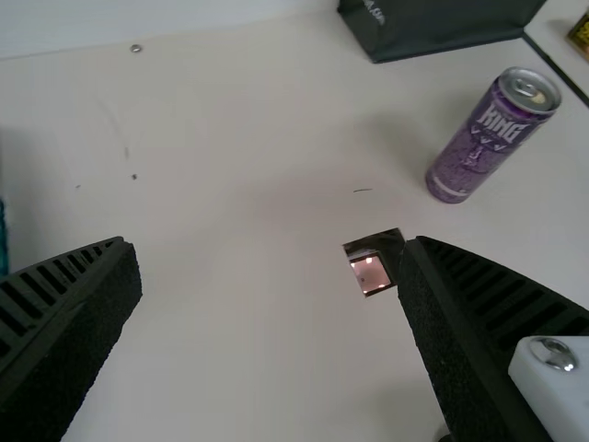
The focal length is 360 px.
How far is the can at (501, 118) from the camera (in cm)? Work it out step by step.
Real size ≈ 15.6 cm
Edge pixels: (430, 191), (544, 76)
Size in the image = √((544 - 430)² + (191 - 76)²) = 162 px
Distance = focal length · real size / size in the image = 360 · 15.6 / 162 = 34.7 cm
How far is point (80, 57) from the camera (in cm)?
46.3
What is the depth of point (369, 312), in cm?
35.4
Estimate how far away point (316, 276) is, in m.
0.365
